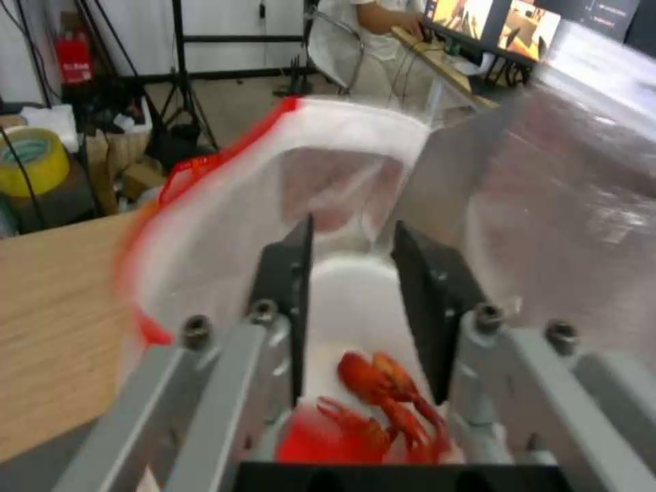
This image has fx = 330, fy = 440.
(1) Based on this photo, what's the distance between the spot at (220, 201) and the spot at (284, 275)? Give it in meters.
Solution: 0.155 metres
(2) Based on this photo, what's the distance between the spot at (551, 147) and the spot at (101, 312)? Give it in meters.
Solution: 0.504 metres
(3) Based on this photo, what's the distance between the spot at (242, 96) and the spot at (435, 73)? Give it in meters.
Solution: 1.865 metres
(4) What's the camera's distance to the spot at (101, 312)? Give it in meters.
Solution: 0.415 metres
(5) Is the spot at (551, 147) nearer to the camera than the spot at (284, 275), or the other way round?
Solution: the spot at (284, 275)
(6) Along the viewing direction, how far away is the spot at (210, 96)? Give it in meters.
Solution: 2.638 metres
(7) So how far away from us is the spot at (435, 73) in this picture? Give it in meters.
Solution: 1.333 metres
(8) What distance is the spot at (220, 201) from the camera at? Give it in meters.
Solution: 0.238 metres
